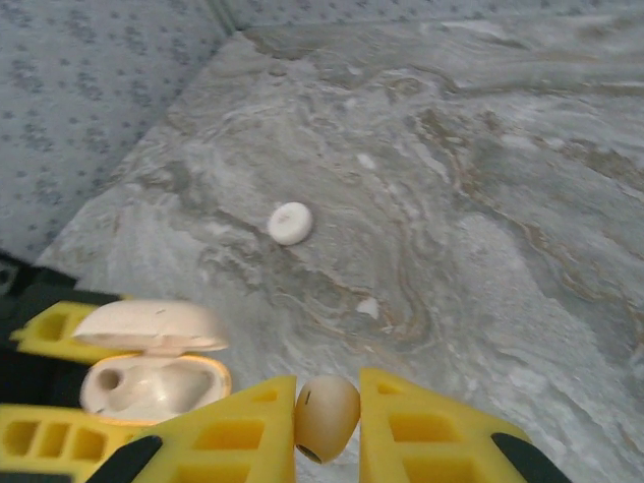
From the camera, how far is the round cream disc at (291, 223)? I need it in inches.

The round cream disc at (291, 223) sits about 16.4 inches away.

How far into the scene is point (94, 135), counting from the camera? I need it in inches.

I'd say 26.5 inches.

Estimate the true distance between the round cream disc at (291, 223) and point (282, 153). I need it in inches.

Close to 5.5 inches.

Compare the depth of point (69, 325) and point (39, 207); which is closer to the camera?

Should be point (69, 325).

